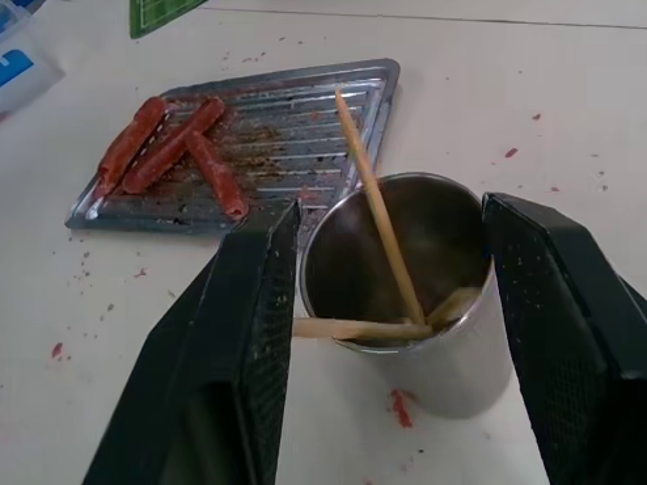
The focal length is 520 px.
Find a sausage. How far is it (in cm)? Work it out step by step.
Position in the image: (157, 163)
Endpoints: (126, 191), (221, 102)
Apparent size = √((221 − 126)² + (191 − 102)²) = 130 px
Actual size ≈ 9.1 cm
Depth = focal length × actual size ÷ apparent size = 520 × 9.1 ÷ 130 = 36.4 cm
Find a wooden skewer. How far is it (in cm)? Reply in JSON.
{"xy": [364, 167], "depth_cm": 18.9}
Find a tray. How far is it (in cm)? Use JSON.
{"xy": [279, 136], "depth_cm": 34.9}
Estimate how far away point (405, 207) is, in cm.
17.9
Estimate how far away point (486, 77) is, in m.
0.32
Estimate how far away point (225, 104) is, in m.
0.40
